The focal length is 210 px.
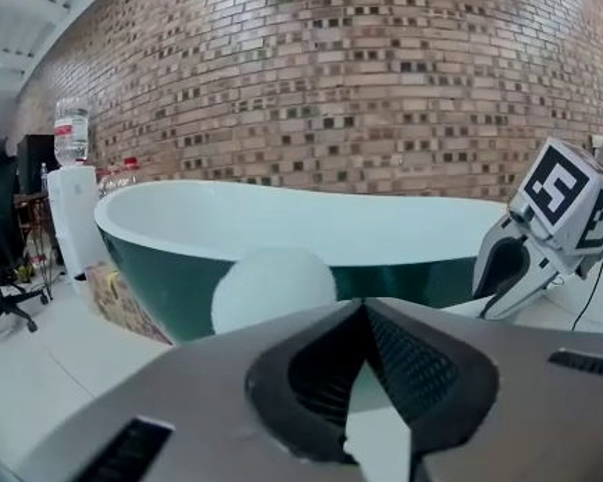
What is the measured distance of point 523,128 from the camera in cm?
56.5

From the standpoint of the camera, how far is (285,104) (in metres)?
0.830

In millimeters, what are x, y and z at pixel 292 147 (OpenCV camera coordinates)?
(-54, -412, 896)

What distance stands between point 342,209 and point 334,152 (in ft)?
0.852

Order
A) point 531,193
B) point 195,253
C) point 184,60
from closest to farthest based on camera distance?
1. point 531,193
2. point 195,253
3. point 184,60

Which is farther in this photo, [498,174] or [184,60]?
[184,60]

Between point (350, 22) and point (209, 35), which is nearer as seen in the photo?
point (350, 22)

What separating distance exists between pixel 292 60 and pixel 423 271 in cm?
100.0

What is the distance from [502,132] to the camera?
0.612 meters

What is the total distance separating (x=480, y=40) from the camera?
45.8 centimetres

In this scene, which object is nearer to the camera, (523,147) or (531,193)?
(531,193)

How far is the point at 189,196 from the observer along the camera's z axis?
2.777ft

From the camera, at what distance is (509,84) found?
0.499 meters

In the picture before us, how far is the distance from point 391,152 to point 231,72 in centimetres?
87.1

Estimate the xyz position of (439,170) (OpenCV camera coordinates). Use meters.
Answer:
(0.617, -0.303, 0.770)

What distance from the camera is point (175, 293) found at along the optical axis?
367 mm

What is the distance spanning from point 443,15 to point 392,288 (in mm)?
1218

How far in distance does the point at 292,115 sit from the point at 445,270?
2.849 feet

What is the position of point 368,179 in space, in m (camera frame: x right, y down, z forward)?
(0.293, -0.267, 0.867)

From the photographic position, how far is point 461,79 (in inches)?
22.67

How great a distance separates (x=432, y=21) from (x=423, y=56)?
214 millimetres

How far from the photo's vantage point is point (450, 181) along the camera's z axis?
0.776 meters

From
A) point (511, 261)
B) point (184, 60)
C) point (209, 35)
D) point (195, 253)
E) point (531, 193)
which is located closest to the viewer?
point (531, 193)
